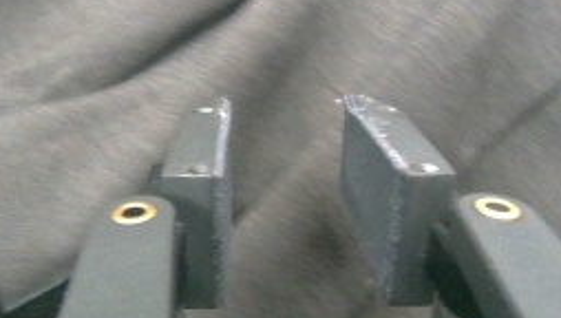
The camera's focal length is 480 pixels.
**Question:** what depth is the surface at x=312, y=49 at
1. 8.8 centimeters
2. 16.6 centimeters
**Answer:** 2.

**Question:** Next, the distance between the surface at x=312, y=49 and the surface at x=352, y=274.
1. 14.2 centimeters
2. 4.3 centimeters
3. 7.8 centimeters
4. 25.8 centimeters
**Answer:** 3.

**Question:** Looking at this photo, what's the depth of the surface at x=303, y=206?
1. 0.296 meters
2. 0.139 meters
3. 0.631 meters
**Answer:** 2.

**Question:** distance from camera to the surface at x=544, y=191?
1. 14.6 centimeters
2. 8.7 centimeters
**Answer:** 1.

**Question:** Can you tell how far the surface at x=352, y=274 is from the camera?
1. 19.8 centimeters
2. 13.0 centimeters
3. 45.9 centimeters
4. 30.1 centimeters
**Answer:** 2.

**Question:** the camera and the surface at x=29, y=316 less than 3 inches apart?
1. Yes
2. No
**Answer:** 1.

